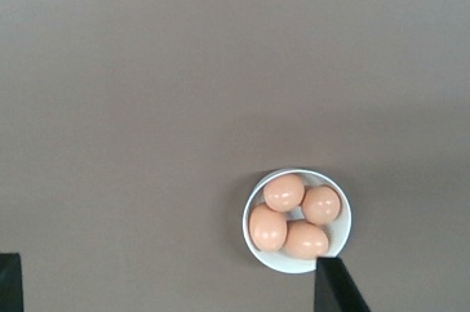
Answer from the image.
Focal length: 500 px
Input: Moving the brown egg at pixel x=267, y=224 toward the bowl at pixel x=338, y=231: is that a move to the left or to the right in this view?
Output: Right
Input: Is the brown egg at pixel x=267, y=224 more than 2 cm in width?
Output: Yes
Input: Estimate the width of the topmost egg at pixel x=282, y=192: is it below 6 cm?
Output: Yes
